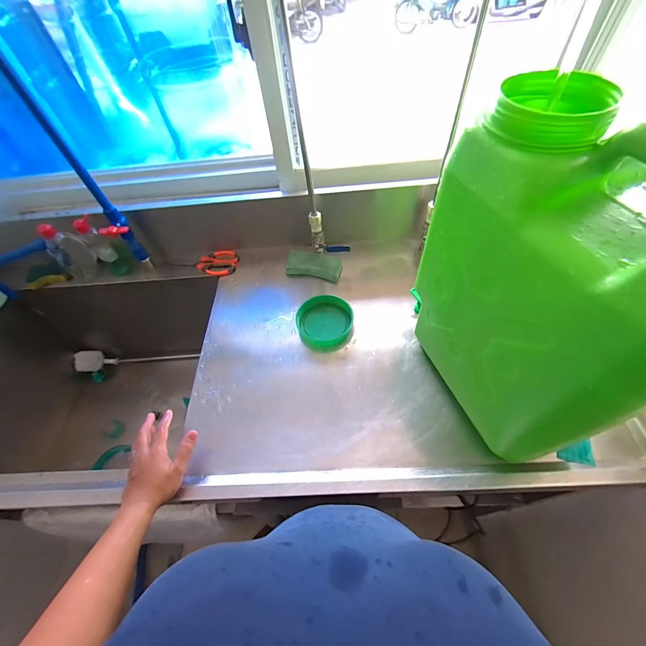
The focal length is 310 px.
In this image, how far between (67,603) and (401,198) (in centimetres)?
111.2

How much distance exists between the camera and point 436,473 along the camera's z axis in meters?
0.486

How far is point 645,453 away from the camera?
0.484 metres

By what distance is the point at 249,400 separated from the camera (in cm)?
59.9

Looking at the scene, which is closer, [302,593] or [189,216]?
[302,593]

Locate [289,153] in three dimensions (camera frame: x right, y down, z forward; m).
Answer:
(-0.076, -0.380, 0.691)

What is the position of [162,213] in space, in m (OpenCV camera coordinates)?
(-0.407, -0.276, 0.781)

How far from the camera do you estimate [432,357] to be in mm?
578

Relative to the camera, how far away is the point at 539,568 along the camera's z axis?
0.825m

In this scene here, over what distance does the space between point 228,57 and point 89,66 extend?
162.6cm

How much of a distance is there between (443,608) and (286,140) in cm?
75.7

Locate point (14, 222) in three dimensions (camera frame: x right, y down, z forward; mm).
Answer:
(-739, -242, 738)

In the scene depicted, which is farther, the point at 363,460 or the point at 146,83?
the point at 146,83

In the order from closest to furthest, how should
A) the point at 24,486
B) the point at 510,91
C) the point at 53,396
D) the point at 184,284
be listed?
1. the point at 510,91
2. the point at 24,486
3. the point at 53,396
4. the point at 184,284

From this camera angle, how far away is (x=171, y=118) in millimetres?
844

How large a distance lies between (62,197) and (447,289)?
3.314ft

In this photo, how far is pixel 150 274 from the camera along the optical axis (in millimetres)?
849

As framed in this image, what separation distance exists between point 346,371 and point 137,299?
2.968ft

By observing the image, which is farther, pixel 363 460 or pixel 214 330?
pixel 214 330

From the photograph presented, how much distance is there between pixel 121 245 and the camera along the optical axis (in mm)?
764

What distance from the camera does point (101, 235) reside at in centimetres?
73.3

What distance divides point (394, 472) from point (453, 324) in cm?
25.2

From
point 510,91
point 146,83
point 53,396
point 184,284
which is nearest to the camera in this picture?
point 510,91
